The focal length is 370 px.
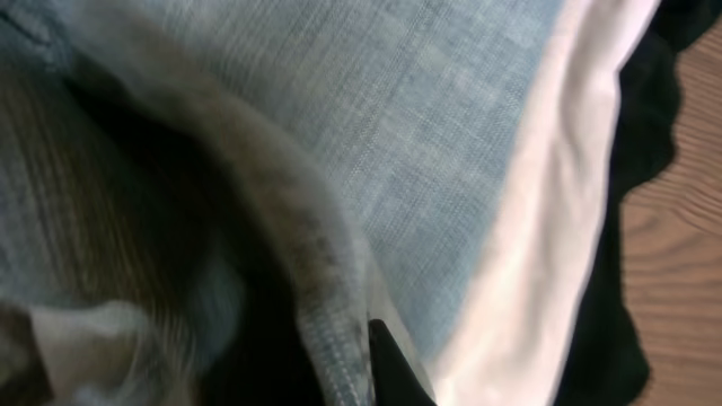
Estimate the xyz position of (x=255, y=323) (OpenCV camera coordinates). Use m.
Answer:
(-0.029, 0.032, 0.098)

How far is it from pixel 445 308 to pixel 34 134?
119 mm

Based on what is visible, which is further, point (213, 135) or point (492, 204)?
point (492, 204)

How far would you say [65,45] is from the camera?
0.093 metres

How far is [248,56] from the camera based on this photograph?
100 mm

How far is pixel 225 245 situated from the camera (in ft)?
0.330

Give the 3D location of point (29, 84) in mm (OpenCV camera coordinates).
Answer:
(-76, -27, 83)

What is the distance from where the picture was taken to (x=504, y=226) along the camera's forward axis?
0.134 meters

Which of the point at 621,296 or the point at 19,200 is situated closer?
the point at 19,200

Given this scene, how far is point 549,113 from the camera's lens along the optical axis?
0.449ft

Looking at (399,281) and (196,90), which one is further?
(399,281)

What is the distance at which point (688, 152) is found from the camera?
0.662 ft

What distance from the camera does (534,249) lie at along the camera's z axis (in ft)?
0.459

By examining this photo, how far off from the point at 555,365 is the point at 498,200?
76 mm

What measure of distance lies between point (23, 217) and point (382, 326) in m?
0.079

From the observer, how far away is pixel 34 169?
7.6 cm

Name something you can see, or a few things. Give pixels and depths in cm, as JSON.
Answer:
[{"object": "denim", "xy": [429, 134], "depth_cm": 11.3}]

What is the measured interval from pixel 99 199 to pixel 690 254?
11.03 inches
